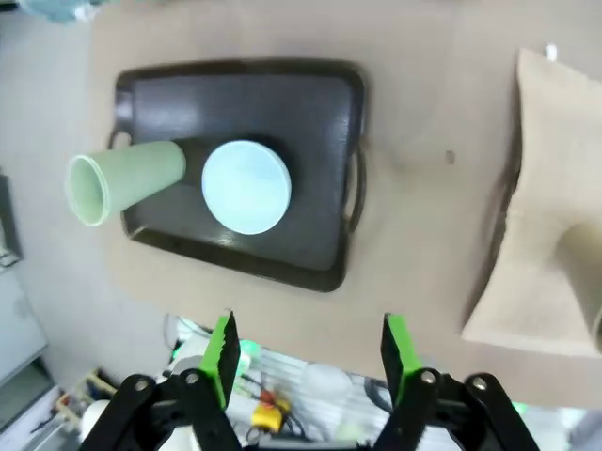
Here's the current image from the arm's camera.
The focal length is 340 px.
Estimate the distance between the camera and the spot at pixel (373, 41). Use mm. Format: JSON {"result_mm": 339}
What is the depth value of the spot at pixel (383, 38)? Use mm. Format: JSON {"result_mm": 334}
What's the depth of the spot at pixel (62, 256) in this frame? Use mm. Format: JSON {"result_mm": 2393}
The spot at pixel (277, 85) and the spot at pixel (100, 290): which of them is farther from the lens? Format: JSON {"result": "spot at pixel (100, 290)"}
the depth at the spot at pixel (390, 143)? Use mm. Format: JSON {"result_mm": 377}
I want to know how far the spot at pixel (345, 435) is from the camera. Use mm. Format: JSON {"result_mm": 743}
